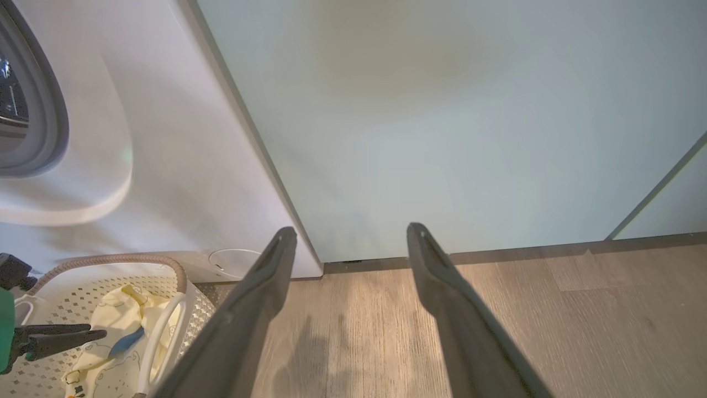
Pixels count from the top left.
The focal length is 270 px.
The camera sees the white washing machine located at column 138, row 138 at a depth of 228 mm.
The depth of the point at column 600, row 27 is 163 mm.
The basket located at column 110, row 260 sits 394 mm from the camera.
